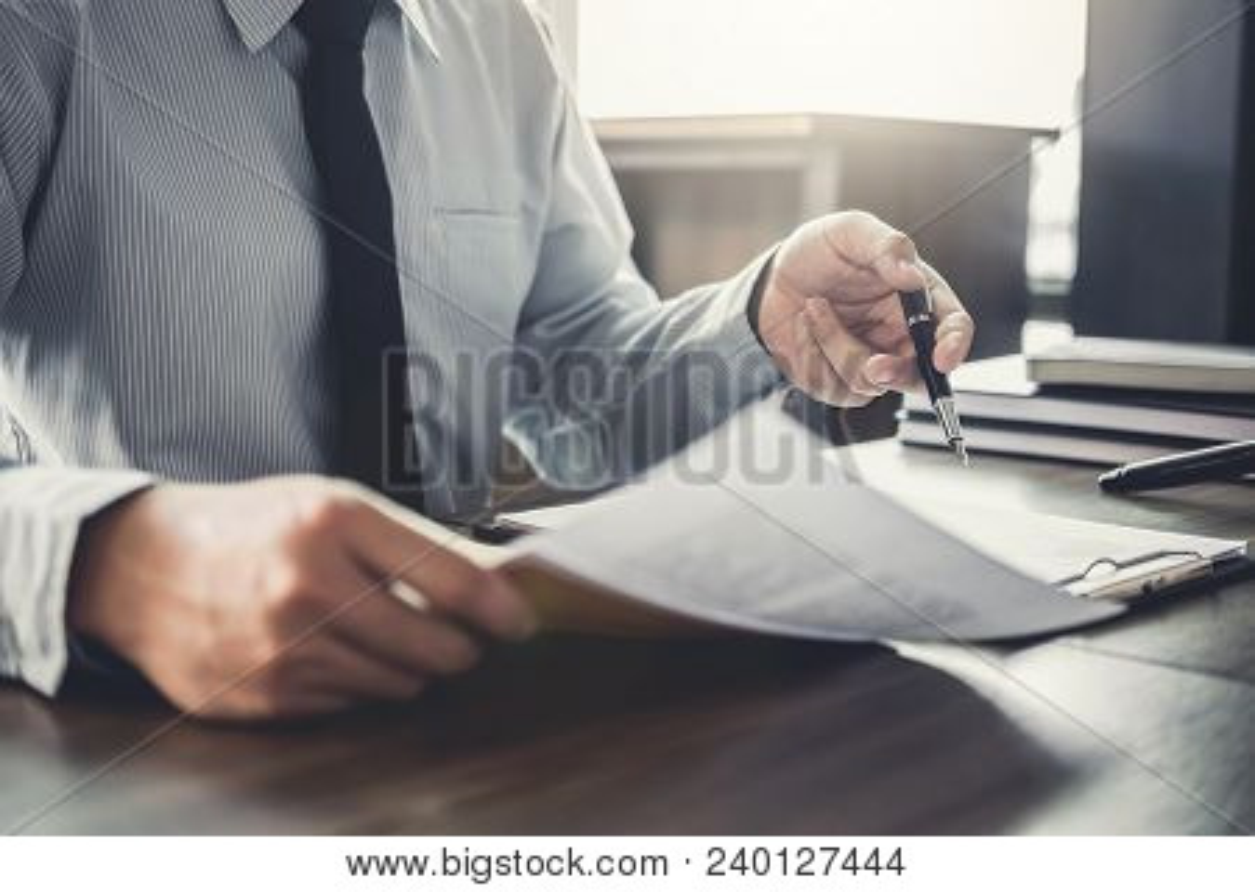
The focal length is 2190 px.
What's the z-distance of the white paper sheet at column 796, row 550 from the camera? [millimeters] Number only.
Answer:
922
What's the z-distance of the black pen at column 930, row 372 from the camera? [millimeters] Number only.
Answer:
1221
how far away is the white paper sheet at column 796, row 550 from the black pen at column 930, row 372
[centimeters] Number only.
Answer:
32.6
